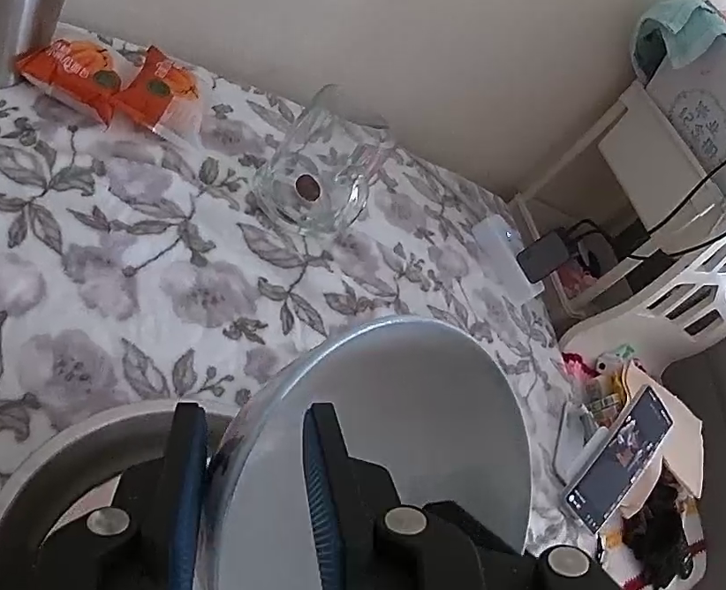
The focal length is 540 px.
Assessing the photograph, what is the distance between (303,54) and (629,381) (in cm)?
58.7

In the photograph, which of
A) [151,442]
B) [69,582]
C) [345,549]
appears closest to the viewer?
[69,582]

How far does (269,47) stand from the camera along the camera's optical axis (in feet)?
1.829

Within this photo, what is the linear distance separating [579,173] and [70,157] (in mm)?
755

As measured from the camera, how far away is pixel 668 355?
2.764 feet

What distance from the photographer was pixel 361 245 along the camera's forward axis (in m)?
0.525

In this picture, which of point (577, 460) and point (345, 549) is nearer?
point (345, 549)

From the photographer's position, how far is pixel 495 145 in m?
0.765

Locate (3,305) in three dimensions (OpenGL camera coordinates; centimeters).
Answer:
(-21.9, -0.8, -28.1)

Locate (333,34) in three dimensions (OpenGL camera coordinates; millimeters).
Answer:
(-24, 294, -566)

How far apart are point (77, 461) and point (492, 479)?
0.601 ft

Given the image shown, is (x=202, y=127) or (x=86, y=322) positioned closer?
(x=86, y=322)

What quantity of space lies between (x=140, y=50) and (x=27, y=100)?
15.8 cm

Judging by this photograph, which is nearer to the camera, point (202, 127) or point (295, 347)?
point (295, 347)

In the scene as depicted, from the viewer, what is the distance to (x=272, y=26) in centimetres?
53.8

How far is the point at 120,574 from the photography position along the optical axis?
0.067 m

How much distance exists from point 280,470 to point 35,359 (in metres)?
0.224

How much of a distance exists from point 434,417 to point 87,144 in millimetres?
361

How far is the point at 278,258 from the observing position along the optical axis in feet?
1.449

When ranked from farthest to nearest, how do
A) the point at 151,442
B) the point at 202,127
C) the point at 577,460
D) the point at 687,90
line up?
1. the point at 687,90
2. the point at 577,460
3. the point at 202,127
4. the point at 151,442

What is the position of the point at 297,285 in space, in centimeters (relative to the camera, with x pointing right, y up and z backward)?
(-5.4, 0.8, -44.5)

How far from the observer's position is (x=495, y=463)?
170 mm

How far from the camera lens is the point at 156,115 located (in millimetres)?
412
